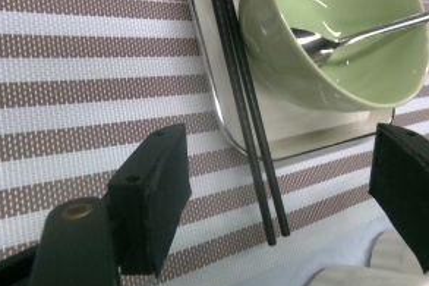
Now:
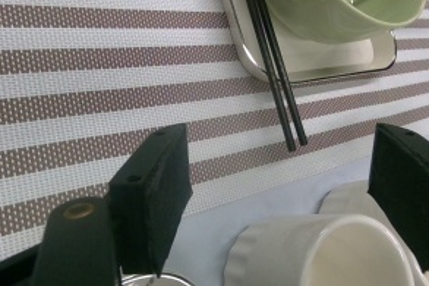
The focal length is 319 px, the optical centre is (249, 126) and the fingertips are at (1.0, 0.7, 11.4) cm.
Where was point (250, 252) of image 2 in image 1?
out of view
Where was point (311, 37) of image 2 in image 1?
[297, 102]
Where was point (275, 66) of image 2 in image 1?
[257, 142]
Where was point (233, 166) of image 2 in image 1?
[206, 257]
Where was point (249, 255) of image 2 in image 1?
out of view
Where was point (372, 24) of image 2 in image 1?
[362, 104]
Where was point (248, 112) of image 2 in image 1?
[226, 190]
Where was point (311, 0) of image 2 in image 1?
[294, 73]
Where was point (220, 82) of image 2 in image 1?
[195, 158]
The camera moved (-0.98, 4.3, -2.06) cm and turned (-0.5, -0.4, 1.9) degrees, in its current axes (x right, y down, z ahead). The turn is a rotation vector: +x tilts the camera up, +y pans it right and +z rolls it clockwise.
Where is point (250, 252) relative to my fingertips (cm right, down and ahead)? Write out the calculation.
In image 1: out of view, so can't triangulate
Estimated depth ≈ 14.7 cm
Right of the camera = (x − centre x) × depth / focal length = (250 − 249) × 14.7 / 319 = 0.0 cm
Down from the camera = (y − centre y) × depth / focal length = (252 − 126) × 14.7 / 319 = 5.8 cm
From the fingertips = (right, down, depth) − fingertips = (0.0, 5.8, 14.7) − (1.0, 0.7, 11.4) = (-1.0, 5.1, 3.3) cm
Between the fingers? no
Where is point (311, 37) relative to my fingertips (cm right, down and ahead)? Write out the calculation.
In image 1: (297, 102)
Lens distortion: small
With the camera's turn undone = (297, 102) rotated by (0.5, 0.4, -1.9) degrees = (298, 98)
Disparity in y = 98 − 37 = 61 px
Pixels from centre = 98 − 126 = -28 px
Depth = (focal length × move down − pixels from centre × move ahead) / disparity = (319 × 4.3 − (-28) × (-2.06)) / 61 = (1371.7 − 57.68) / 61 = 1314.02 / 61 = 21.5 cm
Right of the camera = (x − centre x) × depth / focal length = (311 − 249) × 21.5 / 319 = 4.2 cm
Down from the camera = (y − centre y) × depth / focal length = (37 − 126) × 21.5 / 319 = -6.0 cm
From the fingertips = (right, down, depth) − fingertips = (4.2, -6.0, 21.5) − (1.0, 0.7, 11.4) = (3.2, -6.7, 10.1) cm
Between the fingers? no
